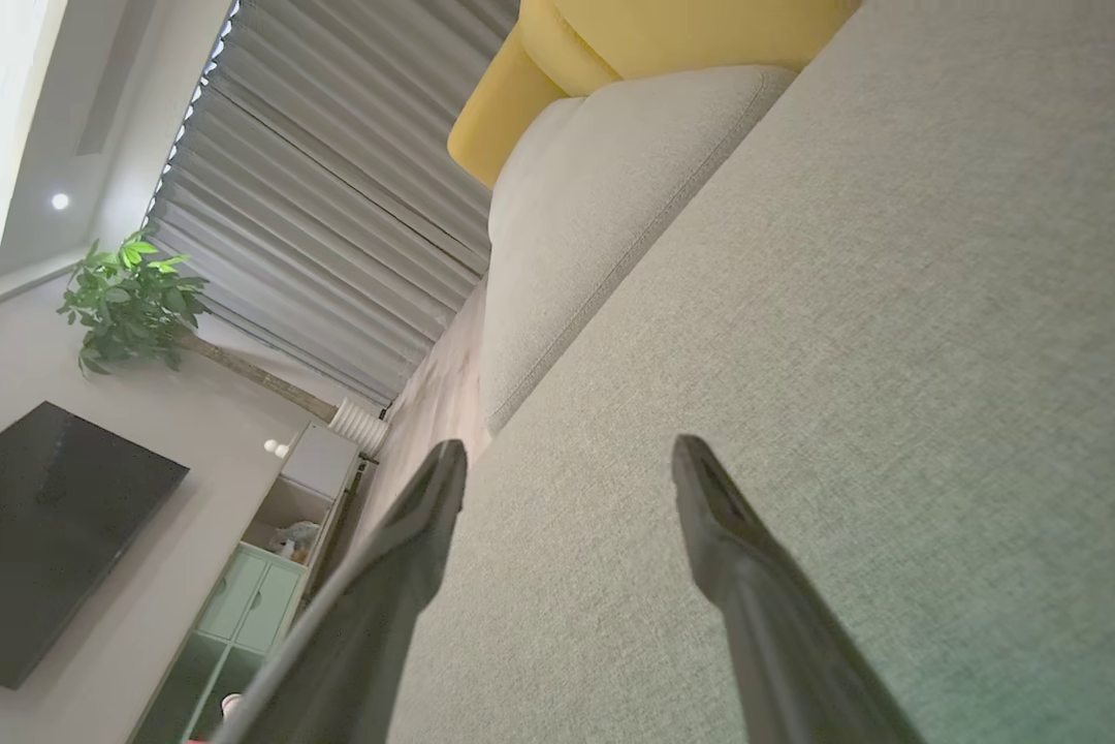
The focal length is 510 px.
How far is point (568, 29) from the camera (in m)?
1.37
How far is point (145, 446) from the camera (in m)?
2.55
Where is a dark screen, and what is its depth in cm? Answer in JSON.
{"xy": [24, 536], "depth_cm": 193.1}
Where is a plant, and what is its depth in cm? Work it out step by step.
Pixel: (128, 299)
Endpoints: (129, 235), (135, 360)
Apparent size = √((135 - 129)² + (360 - 235)²) = 125 px
Physical size ≈ 72.9 cm
Depth = focal length · physical size / apparent size = 510 · 72.9 / 125 = 297.4 cm
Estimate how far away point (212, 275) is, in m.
3.58
